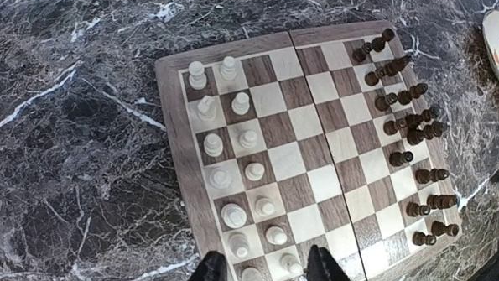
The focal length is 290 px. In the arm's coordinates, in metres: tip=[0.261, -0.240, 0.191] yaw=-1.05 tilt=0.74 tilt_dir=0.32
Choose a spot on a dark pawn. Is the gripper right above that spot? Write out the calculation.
Dark pawn: pixel (399, 158)
Spot straight below the gripper: (235, 226)
Error right in the picture ≈ 0.162 m
Error up in the picture ≈ 0.055 m
Picture right, in the arm's axes = (cos(yaw), sin(yaw)) = (cos(-1.05), sin(-1.05)) = (0.498, -0.867)
Picture up, in the arm's axes = (-sin(yaw), cos(yaw)) = (0.867, 0.498)
Move = error right × picture right + error up × picture up = 0.162 × (0.498, -0.867) + 0.055 × (0.867, 0.498) = (0.128, -0.113) m
New position = tip + move = (0.261, -0.240) + (0.128, -0.113) = (0.389, -0.353) m
Length of the move = √(0.128² + (-0.113)²) = 0.171 m
Lined up (within 0.02 m)? 0.171 ≥ 0.02, so no
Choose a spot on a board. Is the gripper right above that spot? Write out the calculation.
Board: pixel (334, 187)
Spot straight below the gripper: (235, 226)
Error right in the picture ≈ 0.094 m
Error up in the picture ≈ 0.031 m
Picture right, in the arm's axes = (cos(yaw), sin(yaw)) = (cos(-1.05), sin(-1.05)) = (0.498, -0.867)
Picture up, in the arm's axes = (-sin(yaw), cos(yaw)) = (0.867, 0.498)
Move = error right × picture right + error up × picture up = 0.094 × (0.498, -0.867) + 0.031 × (0.867, 0.498) = (0.074, -0.066) m
New position = tip + move = (0.261, -0.240) + (0.074, -0.066) = (0.335, -0.306) m
Length of the move = √(0.074² + (-0.066)²) = 0.099 m
Lined up (within 0.02 m)? 0.099 ≥ 0.02, so no
